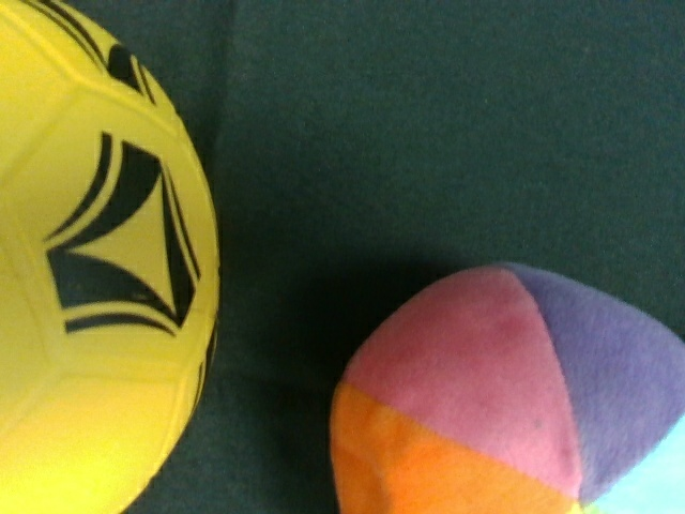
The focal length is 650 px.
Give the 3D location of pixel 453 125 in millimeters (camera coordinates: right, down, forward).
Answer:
(41, -49, 244)

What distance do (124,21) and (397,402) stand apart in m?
0.178

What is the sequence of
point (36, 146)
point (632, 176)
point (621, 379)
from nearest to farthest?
1. point (36, 146)
2. point (621, 379)
3. point (632, 176)

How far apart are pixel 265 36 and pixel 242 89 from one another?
21 millimetres

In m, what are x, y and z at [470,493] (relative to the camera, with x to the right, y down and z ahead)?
(0.028, 0.053, 0.147)

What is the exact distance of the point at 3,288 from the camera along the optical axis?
120mm

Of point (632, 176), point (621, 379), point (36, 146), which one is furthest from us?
point (632, 176)

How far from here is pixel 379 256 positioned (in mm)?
244

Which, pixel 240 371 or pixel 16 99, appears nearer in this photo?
pixel 16 99

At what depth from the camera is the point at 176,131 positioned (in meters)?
0.174

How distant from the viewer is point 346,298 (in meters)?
0.244

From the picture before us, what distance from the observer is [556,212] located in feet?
0.798

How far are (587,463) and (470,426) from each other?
1.02 inches

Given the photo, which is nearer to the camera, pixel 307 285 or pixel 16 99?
pixel 16 99

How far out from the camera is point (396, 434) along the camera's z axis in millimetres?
159

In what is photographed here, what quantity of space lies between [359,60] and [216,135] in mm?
60

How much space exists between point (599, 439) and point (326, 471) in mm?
124

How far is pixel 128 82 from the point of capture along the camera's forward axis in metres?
0.160

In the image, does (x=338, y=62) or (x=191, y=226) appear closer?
(x=191, y=226)

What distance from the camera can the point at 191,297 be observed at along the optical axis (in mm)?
159

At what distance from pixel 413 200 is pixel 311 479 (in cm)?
11.1

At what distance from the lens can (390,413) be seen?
162mm

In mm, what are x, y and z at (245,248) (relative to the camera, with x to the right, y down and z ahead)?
(-37, -3, 245)
